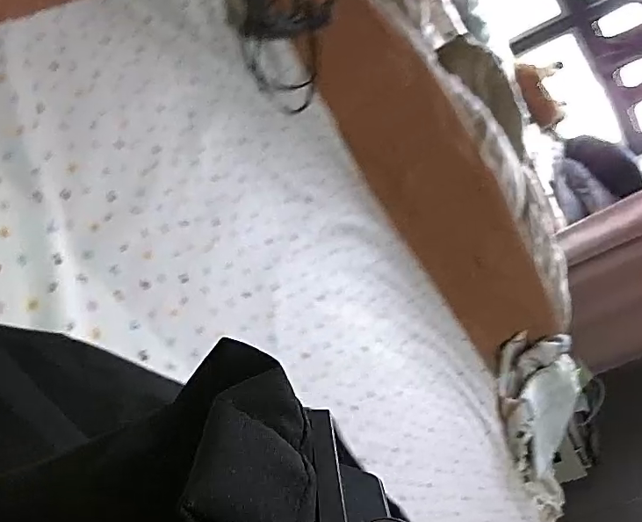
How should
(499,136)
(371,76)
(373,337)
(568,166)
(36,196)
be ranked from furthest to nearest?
(568,166) → (499,136) → (371,76) → (373,337) → (36,196)

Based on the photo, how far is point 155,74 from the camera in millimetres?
467

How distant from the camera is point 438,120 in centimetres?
80.8

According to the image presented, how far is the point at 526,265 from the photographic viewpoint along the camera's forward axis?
0.97m

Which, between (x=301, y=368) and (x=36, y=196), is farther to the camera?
(x=301, y=368)

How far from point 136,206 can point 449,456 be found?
50.3 centimetres

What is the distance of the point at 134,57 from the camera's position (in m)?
0.45

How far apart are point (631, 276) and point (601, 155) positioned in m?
0.54

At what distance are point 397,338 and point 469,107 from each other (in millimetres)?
450

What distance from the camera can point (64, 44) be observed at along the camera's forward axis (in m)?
0.37

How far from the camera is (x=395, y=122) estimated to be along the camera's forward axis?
0.78 meters

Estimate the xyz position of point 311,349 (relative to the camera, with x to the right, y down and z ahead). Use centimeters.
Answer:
(-0.9, 8.1, 49.1)

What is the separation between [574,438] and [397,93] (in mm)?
1421

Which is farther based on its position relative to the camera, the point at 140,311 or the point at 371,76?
the point at 371,76

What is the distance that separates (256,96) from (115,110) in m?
0.25

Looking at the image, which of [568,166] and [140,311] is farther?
[568,166]

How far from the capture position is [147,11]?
1.612 ft

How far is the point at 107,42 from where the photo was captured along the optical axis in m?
0.42

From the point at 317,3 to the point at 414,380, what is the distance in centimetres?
49.6

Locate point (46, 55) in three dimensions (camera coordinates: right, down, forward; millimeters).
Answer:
(-205, -158, 350)

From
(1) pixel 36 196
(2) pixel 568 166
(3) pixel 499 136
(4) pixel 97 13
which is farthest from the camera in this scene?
(2) pixel 568 166

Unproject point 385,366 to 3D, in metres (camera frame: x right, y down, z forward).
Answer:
(0.075, 0.119, 0.605)

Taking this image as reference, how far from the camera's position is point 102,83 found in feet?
1.30
